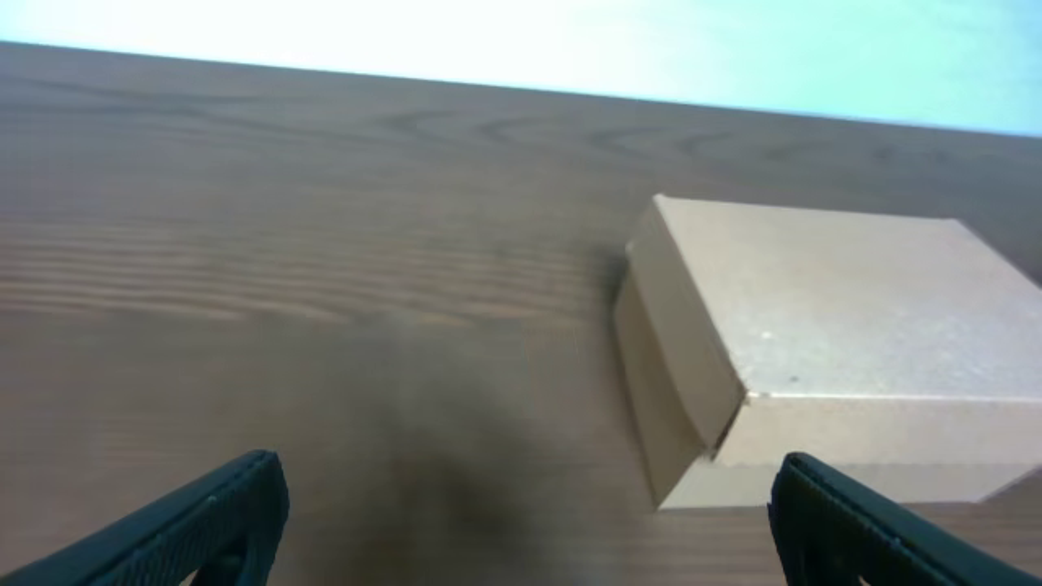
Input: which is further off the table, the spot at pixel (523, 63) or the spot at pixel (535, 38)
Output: the spot at pixel (535, 38)
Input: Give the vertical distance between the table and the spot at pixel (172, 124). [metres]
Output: 0.000 m
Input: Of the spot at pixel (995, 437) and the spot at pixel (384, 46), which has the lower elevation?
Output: the spot at pixel (384, 46)
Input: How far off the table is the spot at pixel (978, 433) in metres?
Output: 0.091 m
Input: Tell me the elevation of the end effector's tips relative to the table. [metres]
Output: 0.168 m
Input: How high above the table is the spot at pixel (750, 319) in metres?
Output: 0.108 m
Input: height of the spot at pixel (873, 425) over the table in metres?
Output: 0.096 m
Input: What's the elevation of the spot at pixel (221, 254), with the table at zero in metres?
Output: 0.000 m
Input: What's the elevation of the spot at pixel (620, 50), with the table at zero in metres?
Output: 0.051 m
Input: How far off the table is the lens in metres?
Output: 0.259 m
